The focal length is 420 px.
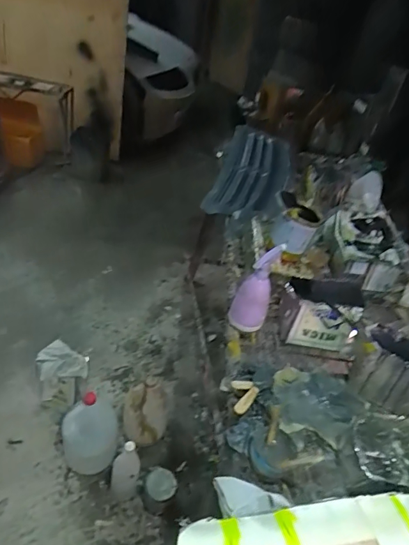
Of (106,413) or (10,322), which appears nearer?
(106,413)

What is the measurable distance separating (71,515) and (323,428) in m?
0.915

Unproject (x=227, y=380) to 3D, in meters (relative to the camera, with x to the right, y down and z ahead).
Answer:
(0.047, 0.224, 0.876)

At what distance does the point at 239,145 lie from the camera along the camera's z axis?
5.696ft

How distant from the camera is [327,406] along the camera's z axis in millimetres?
833

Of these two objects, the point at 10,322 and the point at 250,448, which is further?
the point at 10,322

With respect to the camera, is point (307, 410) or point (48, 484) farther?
point (48, 484)

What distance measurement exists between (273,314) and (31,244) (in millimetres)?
1463

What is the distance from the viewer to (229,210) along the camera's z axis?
4.564ft

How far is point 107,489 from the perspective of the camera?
1.359 m

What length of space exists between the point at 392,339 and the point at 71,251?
1.661m

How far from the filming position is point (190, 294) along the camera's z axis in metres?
2.049

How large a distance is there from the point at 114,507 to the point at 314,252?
1001mm

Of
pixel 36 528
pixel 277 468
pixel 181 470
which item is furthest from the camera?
pixel 181 470

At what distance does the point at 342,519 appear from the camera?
51.8 centimetres

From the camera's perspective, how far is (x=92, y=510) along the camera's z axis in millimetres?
1307

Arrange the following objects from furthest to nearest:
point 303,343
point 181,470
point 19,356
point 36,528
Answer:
point 19,356 → point 181,470 → point 36,528 → point 303,343

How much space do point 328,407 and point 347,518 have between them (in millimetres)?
322

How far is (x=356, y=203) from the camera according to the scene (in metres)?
1.446

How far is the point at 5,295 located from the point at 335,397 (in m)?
1.535

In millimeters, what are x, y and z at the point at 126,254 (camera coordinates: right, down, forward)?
(-411, -93, 2238)

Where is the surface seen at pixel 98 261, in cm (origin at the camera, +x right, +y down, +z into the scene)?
(-54.3, -5.7, 216.0)

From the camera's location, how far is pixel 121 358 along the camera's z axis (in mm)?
1764
